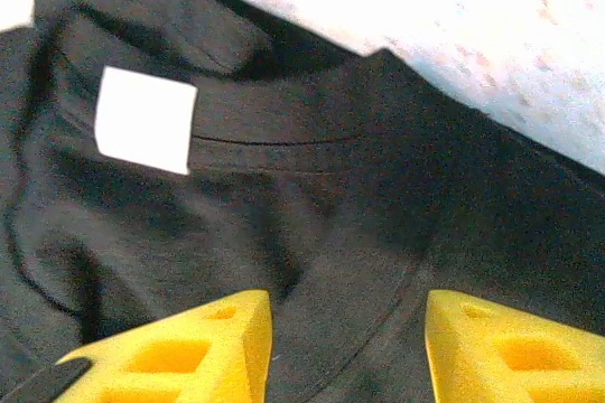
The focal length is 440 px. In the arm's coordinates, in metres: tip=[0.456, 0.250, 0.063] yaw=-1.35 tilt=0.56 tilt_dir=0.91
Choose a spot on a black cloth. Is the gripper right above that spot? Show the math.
Black cloth: at (347, 191)
Spot straight below the gripper: (395, 262)
Offset right in the picture ≈ -0.016 m
Offset up in the picture ≈ 0.020 m
Picture right, in the arm's axes = (cos(yaw), sin(yaw)) = (cos(-1.35), sin(-1.35)) = (0.219, -0.976)
Picture up, in the arm's axes = (-sin(yaw), cos(yaw)) = (0.976, 0.219)
Move = offset right × picture right + offset up × picture up = -0.016 × (0.219, -0.976) + 0.020 × (0.976, 0.219) = (0.016, 0.020) m
New position = tip + move = (0.456, 0.250) + (0.016, 0.020) = (0.472, 0.270) m
Length of the move = √(0.016² + 0.020²) = 0.026 m
Lined up (within 0.02 m)? 0.026 ≥ 0.02, so no
